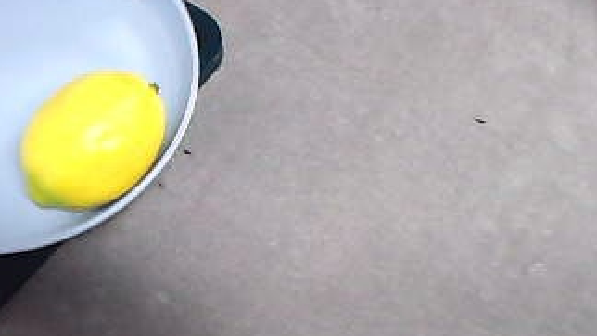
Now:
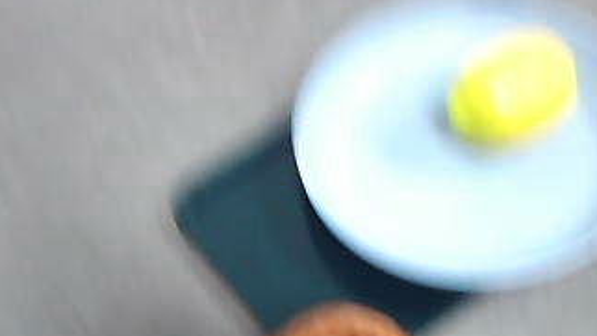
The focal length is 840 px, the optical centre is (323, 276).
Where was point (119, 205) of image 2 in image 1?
out of view
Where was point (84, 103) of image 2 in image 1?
out of view
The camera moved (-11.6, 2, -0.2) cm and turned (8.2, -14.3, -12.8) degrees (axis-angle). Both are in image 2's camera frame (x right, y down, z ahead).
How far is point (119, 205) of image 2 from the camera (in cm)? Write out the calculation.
In image 1: out of view, so can't triangulate
Depth by eye ≈ 52.1 cm
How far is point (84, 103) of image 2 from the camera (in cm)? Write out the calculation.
In image 1: out of view, so can't triangulate
Depth by eye ≈ 57.2 cm
